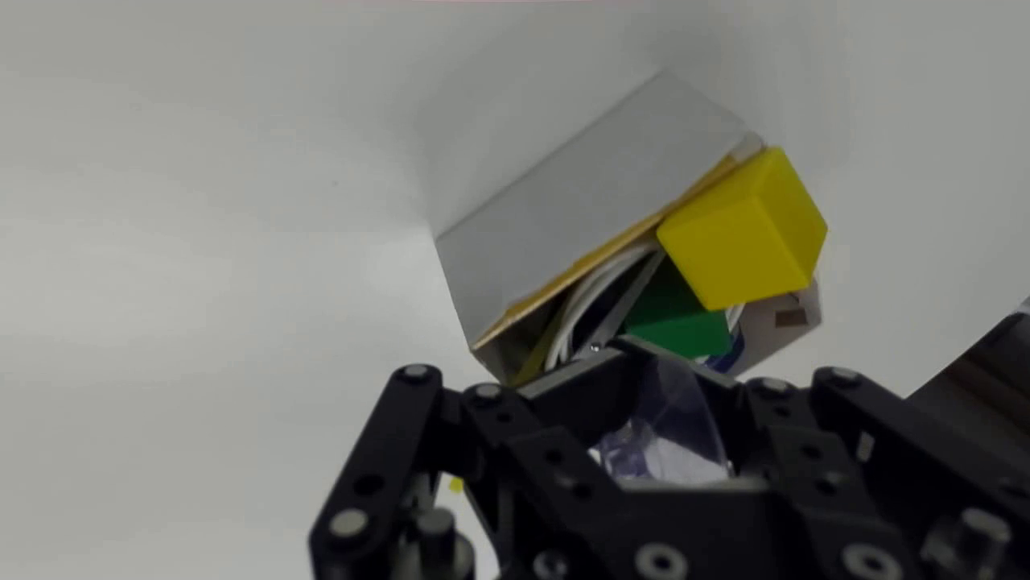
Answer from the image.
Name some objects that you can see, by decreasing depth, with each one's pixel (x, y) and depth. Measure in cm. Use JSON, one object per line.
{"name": "gray cardboard box", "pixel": [531, 240], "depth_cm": 30.0}
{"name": "green block", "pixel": [668, 315], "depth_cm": 29.6}
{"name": "yellow cube", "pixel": [757, 233], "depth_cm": 22.9}

